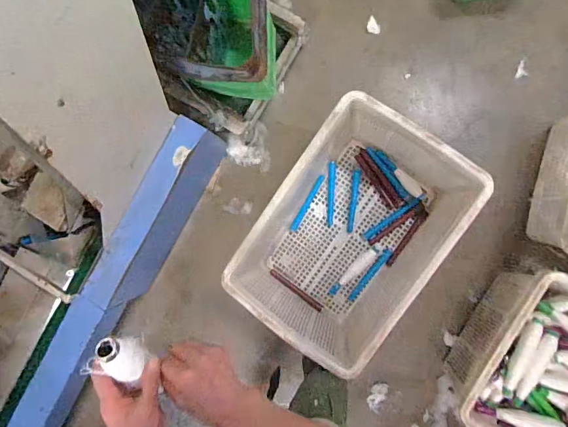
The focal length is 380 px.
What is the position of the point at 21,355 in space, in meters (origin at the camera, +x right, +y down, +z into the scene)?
(-0.765, 0.413, 1.112)

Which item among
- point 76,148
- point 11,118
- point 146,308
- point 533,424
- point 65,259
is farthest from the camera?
point 146,308

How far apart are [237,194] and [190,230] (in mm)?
202

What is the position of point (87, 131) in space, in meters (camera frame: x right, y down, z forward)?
(-0.388, -0.162, 0.752)

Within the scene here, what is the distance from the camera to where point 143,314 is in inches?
48.01

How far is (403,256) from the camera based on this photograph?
1.16 m

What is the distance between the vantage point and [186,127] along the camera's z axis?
39.01 inches

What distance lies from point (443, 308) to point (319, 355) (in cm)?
51.0

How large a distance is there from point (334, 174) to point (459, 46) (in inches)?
20.66

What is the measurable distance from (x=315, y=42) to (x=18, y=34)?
91.5cm

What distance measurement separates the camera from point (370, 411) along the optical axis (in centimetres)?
116.0

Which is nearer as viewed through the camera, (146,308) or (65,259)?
(65,259)

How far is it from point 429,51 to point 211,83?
66.6 cm

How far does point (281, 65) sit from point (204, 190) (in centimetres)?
46.7

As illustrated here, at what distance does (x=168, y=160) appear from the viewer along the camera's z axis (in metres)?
1.00

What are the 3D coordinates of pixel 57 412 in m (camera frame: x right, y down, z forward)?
(-0.618, 0.542, 1.039)

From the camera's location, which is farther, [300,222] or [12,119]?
[300,222]

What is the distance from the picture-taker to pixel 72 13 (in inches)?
22.82

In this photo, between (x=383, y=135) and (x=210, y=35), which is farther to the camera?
(x=383, y=135)

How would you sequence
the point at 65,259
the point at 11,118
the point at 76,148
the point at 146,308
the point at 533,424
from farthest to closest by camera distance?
the point at 146,308
the point at 65,259
the point at 533,424
the point at 76,148
the point at 11,118

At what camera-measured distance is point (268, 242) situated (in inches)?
47.55

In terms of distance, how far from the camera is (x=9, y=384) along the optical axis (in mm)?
1107

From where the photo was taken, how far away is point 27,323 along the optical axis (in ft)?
3.66
